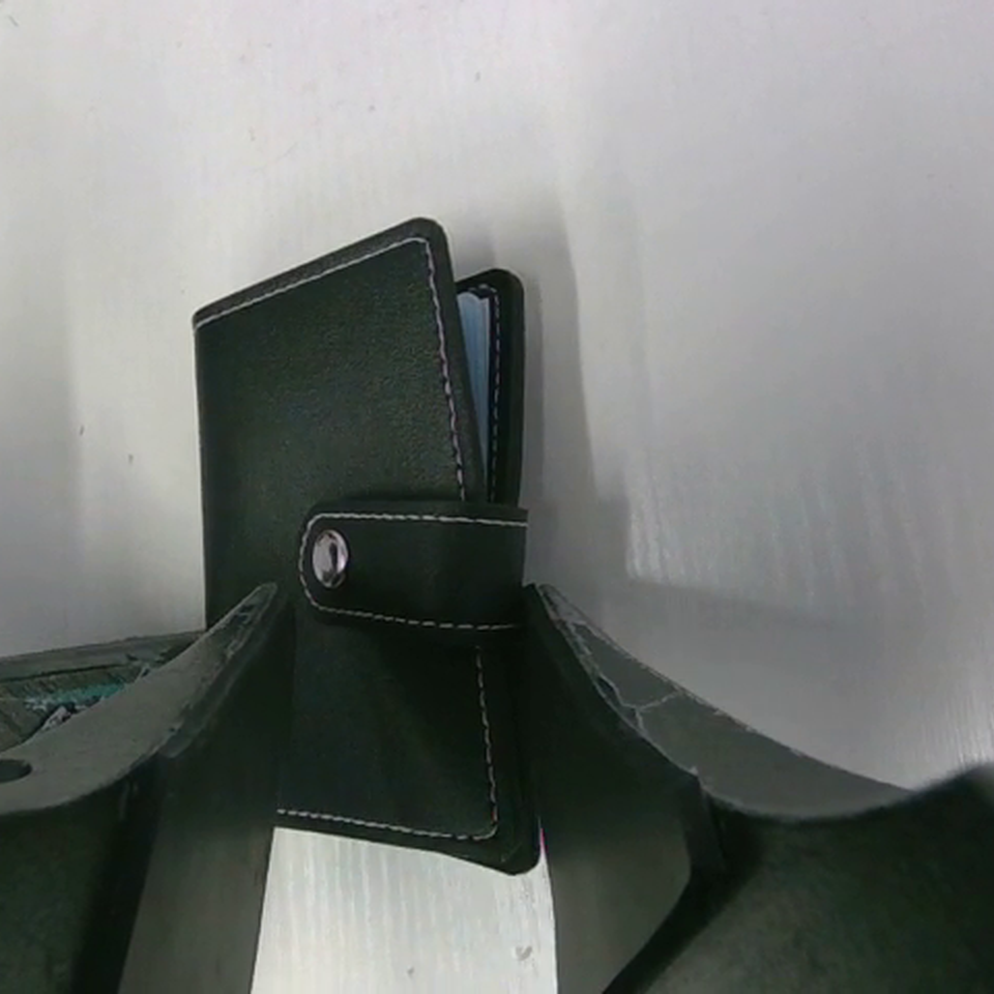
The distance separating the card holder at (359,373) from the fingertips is 0.04 metres.
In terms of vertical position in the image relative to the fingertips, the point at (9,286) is further up.
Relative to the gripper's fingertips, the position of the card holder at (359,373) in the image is higher.
